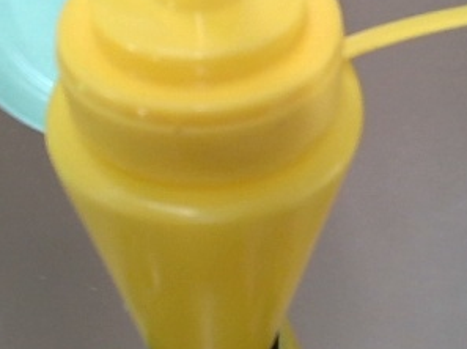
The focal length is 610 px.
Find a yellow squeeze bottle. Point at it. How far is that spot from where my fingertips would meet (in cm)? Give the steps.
Where the fingertips would meet: at (227, 335), depth ~ 16.4 cm
Yellow squeeze bottle: at (206, 107), depth ~ 6.9 cm
Ahead = object depth - fingertip depth = 6.9 - 16.4 = -9.5 cm
Right of the fingertips ~ 0.4 cm
Down from the fingertips ~ -6.1 cm
Distance = sqrt(ahead**2 + right**2 + down**2) = sqrt((-9.5)**2 + 0.4**2 + (-6.1)**2) = 11.3 cm
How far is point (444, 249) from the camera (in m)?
0.434
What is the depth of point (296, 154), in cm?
7.7
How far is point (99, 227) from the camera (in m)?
0.077
